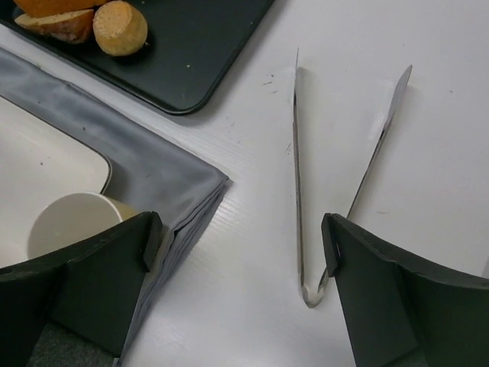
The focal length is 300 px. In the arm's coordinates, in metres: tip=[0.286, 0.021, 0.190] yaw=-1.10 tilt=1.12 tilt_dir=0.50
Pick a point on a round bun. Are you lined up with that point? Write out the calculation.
Round bun: pixel (119, 26)
Spot straight below the gripper: (257, 239)
Error right in the picture: about -0.159 m
Error up in the picture: about 0.244 m
Picture right, in the arm's axes = (cos(yaw), sin(yaw)) = (cos(-1.10), sin(-1.10)) = (0.454, -0.891)
Picture up, in the arm's axes = (-sin(yaw), cos(yaw)) = (0.891, 0.454)
Move = error right * picture right + error up * picture up = -0.159 * (0.454, -0.891) + 0.244 * (0.891, 0.454) = (0.145, 0.252) m
Target = tip + move = (0.286, 0.021) + (0.145, 0.252) = (0.431, 0.273) m
Distance to move = sqrt(0.145^2 + 0.252^2) = 0.291 m
Lined up (within 0.02 m)? 0.291 >= 0.02, so no
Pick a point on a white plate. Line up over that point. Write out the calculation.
White plate: pixel (46, 166)
Spot straight below the gripper: (257, 239)
Error right in the picture: about -0.242 m
Error up in the picture: about 0.083 m
Picture right, in the arm's axes = (cos(yaw), sin(yaw)) = (cos(-1.10), sin(-1.10)) = (0.454, -0.891)
Picture up, in the arm's axes = (-sin(yaw), cos(yaw)) = (0.891, 0.454)
Move = error right * picture right + error up * picture up = -0.242 * (0.454, -0.891) + 0.083 * (0.891, 0.454) = (-0.036, 0.253) m
Target = tip + move = (0.286, 0.021) + (-0.036, 0.253) = (0.250, 0.274) m
Distance to move = sqrt((-0.036)^2 + 0.253^2) = 0.256 m
Lined up before the move (within 0.02 m)? 0.256 >= 0.02, so no
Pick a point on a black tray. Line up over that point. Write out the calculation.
Black tray: pixel (197, 37)
Spot straight below the gripper: (257, 239)
Error right in the picture: about -0.074 m
Error up in the picture: about 0.253 m
Picture right, in the arm's axes = (cos(yaw), sin(yaw)) = (cos(-1.10), sin(-1.10)) = (0.454, -0.891)
Picture up, in the arm's axes = (-sin(yaw), cos(yaw)) = (0.891, 0.454)
Move = error right * picture right + error up * picture up = -0.074 * (0.454, -0.891) + 0.253 * (0.891, 0.454) = (0.192, 0.181) m
Target = tip + move = (0.286, 0.021) + (0.192, 0.181) = (0.478, 0.202) m
Distance to move = sqrt(0.192^2 + 0.181^2) = 0.264 m
Lined up before the move (within 0.02 m)? 0.264 >= 0.02, so no
